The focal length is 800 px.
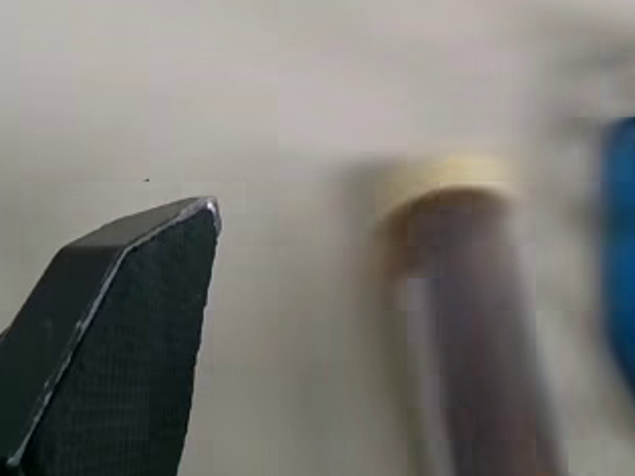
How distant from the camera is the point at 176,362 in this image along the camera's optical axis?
0.300 ft

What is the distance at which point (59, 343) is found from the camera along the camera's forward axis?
0.069 meters

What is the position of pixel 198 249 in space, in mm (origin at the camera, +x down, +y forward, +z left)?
(1, 100, 14)

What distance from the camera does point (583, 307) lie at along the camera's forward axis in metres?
0.216

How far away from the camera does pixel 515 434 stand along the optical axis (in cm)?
17.2

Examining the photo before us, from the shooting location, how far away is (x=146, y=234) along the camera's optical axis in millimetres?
84

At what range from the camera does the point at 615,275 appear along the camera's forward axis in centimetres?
21.6

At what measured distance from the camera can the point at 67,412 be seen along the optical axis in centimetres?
6.7

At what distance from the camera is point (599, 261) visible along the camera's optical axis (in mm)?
225

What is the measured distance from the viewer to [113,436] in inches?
2.94

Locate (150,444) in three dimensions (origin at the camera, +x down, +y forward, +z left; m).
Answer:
(0.020, 0.082, 0.016)
